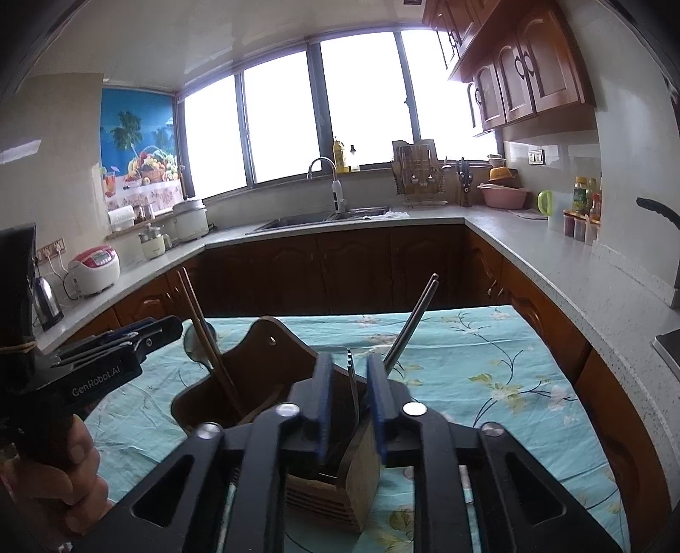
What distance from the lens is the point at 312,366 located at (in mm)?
154

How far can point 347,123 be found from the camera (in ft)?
4.708

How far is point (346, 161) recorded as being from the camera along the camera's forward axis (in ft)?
4.715

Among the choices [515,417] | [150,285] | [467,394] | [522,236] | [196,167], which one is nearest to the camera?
[515,417]

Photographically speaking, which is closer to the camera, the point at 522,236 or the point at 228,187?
the point at 522,236

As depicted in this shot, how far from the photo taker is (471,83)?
1.032 m

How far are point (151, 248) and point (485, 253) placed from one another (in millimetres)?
1641

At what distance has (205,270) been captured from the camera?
1.291 metres

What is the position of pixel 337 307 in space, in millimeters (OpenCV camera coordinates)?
(-38, 78, 1262)

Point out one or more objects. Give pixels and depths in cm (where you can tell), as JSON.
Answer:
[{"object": "grey metal spoon", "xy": [198, 345], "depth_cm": 17.6}, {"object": "silver metal fork", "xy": [354, 391]}, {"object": "brown wooden utensil holder", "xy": [272, 374], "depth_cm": 16.5}]

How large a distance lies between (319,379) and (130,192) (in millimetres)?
1932

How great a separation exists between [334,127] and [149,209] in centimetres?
135.9

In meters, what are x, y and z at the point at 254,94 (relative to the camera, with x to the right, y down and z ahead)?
(-0.643, -1.397, 1.390)

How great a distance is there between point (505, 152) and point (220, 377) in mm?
1913

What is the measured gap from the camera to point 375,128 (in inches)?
56.19

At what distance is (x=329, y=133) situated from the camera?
1.454m

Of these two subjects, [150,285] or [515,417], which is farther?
[150,285]

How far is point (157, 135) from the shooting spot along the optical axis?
1.329m
